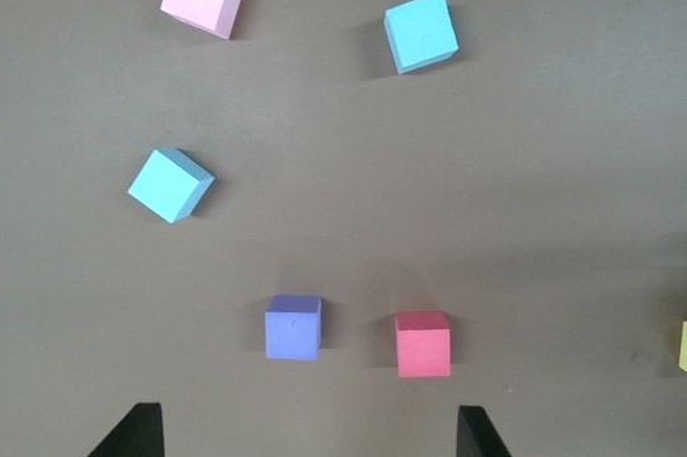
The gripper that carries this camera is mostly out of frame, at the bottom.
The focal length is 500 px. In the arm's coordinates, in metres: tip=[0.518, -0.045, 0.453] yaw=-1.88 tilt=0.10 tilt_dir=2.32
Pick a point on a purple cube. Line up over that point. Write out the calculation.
Purple cube: at (293, 324)
Going straight down, the gripper lands at: (351, 230)
Offset right in the image ~ -0.067 m
Offset up in the image ~ -0.103 m
Image right, in the arm's axes = (cos(yaw), sin(yaw)) = (cos(-1.88), sin(-1.88)) = (-0.304, -0.953)
Image up, in the arm's axes = (-sin(yaw), cos(yaw)) = (0.953, -0.304)
Move = offset right * image right + offset up * image up = -0.067 * (-0.304, -0.953) + (-0.103) * (0.953, -0.304) = (-0.078, 0.095) m
Target = tip + move = (0.518, -0.045) + (-0.078, 0.095) = (0.440, 0.050) m
Distance to move = sqrt((-0.078)**2 + 0.095**2) = 0.123 m
Lined up before the move (within 0.02 m)? 0.123 >= 0.02, so no
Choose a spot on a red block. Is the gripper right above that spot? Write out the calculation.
Red block: at (422, 344)
Going straight down, the gripper lands at: (351, 230)
Offset right in the image ~ 0.083 m
Offset up in the image ~ -0.126 m
Image right, in the arm's axes = (cos(yaw), sin(yaw)) = (cos(-1.88), sin(-1.88)) = (-0.304, -0.953)
Image up, in the arm's axes = (-sin(yaw), cos(yaw)) = (0.953, -0.304)
Move = offset right * image right + offset up * image up = 0.083 * (-0.304, -0.953) + (-0.126) * (0.953, -0.304) = (-0.145, -0.041) m
Target = tip + move = (0.518, -0.045) + (-0.145, -0.041) = (0.373, -0.086) m
Distance to move = sqrt((-0.145)**2 + (-0.041)**2) = 0.151 m
Lined up (within 0.02 m)? 0.151 >= 0.02, so no
